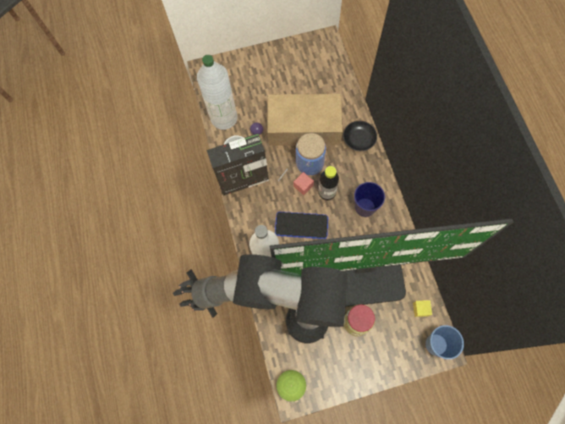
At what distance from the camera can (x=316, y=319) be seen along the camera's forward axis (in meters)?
0.90

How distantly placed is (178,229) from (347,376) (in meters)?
1.33

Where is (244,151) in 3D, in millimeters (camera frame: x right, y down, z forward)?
(-104, -166, 1330)

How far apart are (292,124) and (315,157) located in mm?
148

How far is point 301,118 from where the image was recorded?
1.50 m

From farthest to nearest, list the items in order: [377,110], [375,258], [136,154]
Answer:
[136,154] → [377,110] → [375,258]

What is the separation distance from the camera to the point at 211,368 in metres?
2.20

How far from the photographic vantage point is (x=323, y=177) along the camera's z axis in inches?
54.62

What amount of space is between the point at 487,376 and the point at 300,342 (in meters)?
1.23

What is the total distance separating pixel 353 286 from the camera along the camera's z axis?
55.37 inches

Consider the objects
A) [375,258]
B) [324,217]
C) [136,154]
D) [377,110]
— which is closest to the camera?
[375,258]

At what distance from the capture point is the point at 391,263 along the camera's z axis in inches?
50.54

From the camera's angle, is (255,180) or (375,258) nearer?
(375,258)

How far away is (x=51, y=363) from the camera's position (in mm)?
2230

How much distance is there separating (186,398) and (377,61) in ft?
5.44

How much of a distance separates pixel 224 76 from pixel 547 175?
86.7cm

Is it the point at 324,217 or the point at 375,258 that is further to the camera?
the point at 324,217

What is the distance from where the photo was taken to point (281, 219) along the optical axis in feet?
4.85

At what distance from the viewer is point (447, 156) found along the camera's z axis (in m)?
1.58

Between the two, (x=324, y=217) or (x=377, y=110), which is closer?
(x=324, y=217)

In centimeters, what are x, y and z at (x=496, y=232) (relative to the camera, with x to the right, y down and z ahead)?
(48.1, 4.5, 108.2)

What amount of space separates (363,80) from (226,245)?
1.17 m

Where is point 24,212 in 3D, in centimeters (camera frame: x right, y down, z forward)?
(-128.5, 0.4, 246.7)
